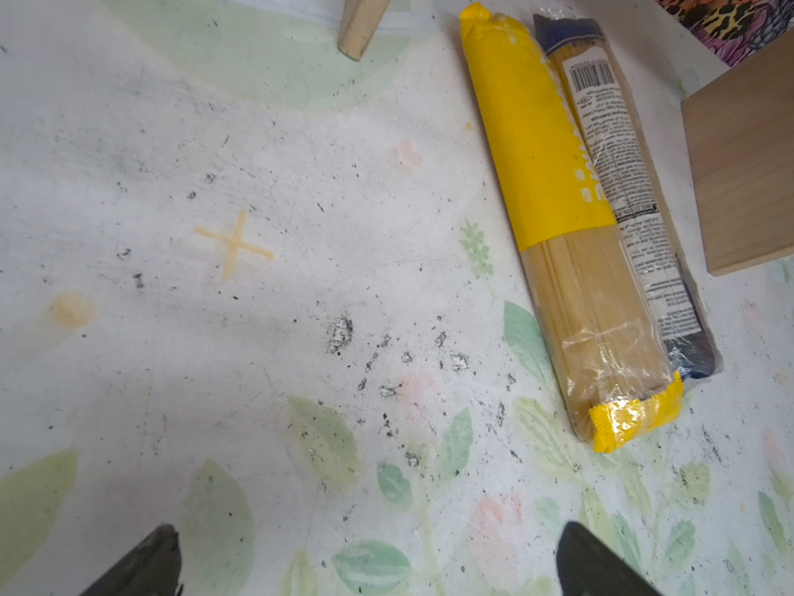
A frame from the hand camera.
### need to line up on the yellow-ended bag seen at (566, 226), how much each way
(in cm) Reply in plain English. (Use 'n/a' if it's out of view.)
Relative to where the gripper currently aims, the yellow-ended bag seen at (566, 226) lies 12.0 cm right and 3.7 cm up.

### Find a slim dark-ended bag. Give the pixel, then the depth in cm. (Use 'n/a' if it's out of view.)
(637, 195), 27.5 cm

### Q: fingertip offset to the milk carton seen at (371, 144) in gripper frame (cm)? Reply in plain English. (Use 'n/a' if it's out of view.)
n/a

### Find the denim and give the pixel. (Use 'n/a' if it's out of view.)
n/a

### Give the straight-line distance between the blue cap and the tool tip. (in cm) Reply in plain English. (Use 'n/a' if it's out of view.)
n/a

